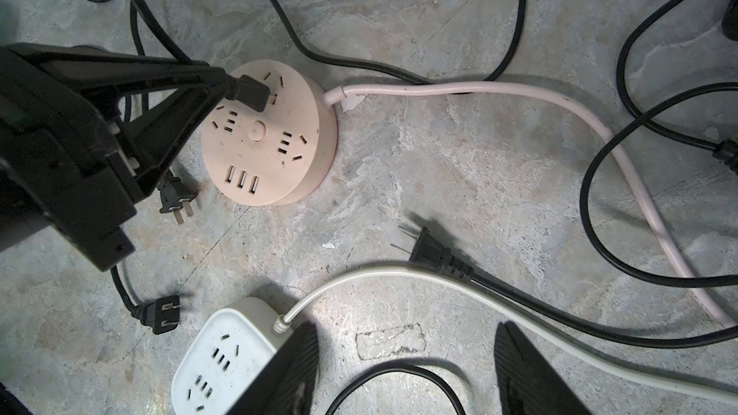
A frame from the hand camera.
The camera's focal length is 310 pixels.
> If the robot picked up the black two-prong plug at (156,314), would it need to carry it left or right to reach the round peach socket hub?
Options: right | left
right
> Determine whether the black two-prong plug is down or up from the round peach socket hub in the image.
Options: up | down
down
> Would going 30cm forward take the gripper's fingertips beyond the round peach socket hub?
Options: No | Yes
Yes
